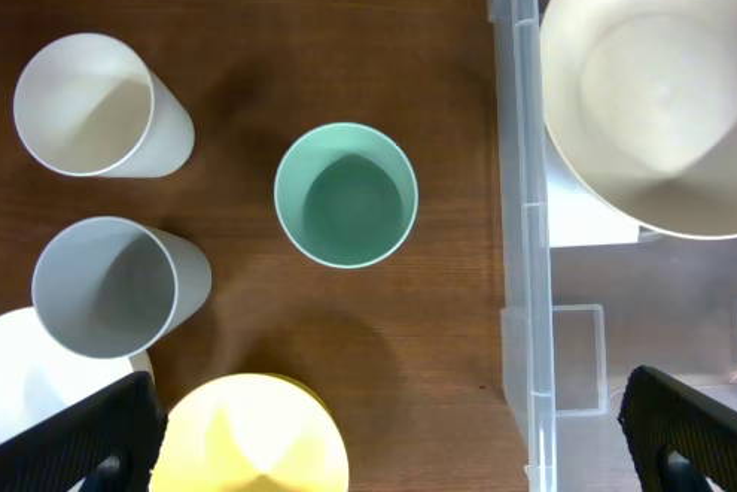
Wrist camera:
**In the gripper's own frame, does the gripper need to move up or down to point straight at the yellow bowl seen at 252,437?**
Down

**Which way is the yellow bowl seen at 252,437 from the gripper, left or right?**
Left

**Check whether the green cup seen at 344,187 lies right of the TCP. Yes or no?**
No

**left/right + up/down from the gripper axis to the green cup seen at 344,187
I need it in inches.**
Left: 1.4 in; down: 2.1 in

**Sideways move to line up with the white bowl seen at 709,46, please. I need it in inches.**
Right: 8.9 in

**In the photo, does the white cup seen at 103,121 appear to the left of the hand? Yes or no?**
Yes

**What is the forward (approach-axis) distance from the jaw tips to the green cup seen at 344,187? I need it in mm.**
Roughly 243 mm

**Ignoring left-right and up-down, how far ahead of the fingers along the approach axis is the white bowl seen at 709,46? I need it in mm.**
Roughly 296 mm

